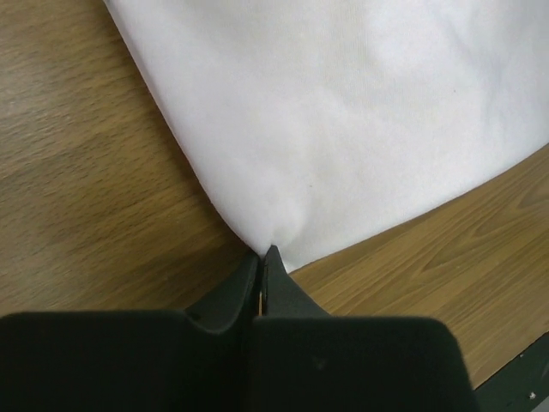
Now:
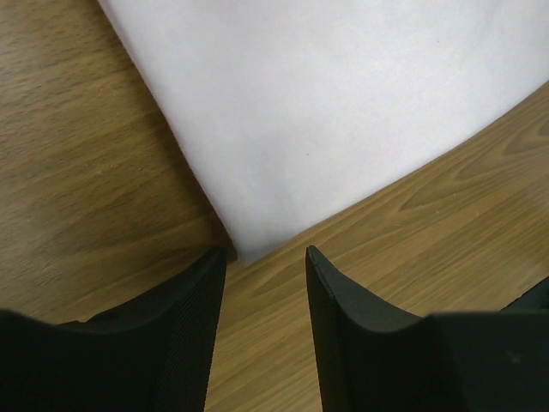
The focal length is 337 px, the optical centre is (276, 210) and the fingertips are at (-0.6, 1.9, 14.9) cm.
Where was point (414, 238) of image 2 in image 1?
[437, 292]
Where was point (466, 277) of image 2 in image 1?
[490, 320]
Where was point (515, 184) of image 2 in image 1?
[533, 232]
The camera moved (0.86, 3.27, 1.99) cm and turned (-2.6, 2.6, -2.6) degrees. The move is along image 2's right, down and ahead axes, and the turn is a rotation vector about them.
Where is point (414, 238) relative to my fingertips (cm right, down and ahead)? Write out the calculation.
In image 1: (437, 292)
Lens distortion: small
With the camera's turn undone = (437, 292) rotated by (2.6, -2.6, 2.6) degrees = (414, 281)
Shift in y = 281 - 238 = 43 px
Pixels from centre = 281 - 210 = 71 px
Depth = (focal length · move down - pixels from centre · move ahead) / shift = (337 · 3.27 - 71 · 1.99) / 43 = (1101.99 - 141.29) / 43 = 960.7 / 43 = 22.3 cm
Right of the camera = (x - centre x) · depth / focal length = (414 - 276) · 22.3 / 337 = 9.1 cm
Down from the camera = (y - centre y) · depth / focal length = (238 - 210) · 22.3 / 337 = 1.9 cm
Offset = (right, down, depth) - fingertips = (9.1, 1.9, 22.3) - (-0.6, 1.9, 14.9) = (9.7, 0.0, 7.4) cm
Between the fingers? no
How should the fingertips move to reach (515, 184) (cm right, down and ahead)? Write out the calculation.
In image 1: (533, 232)
Lens distortion: small
With the camera's turn undone = (533, 232) rotated by (2.6, -2.6, 2.6) degrees = (508, 227)
Shift in y = 227 - 184 = 43 px
Pixels from centre = 227 - 210 = 17 px
Depth = (focal length · move down - pixels from centre · move ahead) / shift = (337 · 3.27 - 17 · 1.99) / 43 = (1101.99 - 33.83) / 43 = 1068.16 / 43 = 24.8 cm
Right of the camera ≈ 17.8 cm
Down from the camera ≈ -1.9 cm
Offset = (right, down, depth) - fingertips = (17.8, -1.9, 24.8) - (-0.6, 1.9, 14.9) = (18.4, -3.8, 9.9) cm
Between the fingers? no
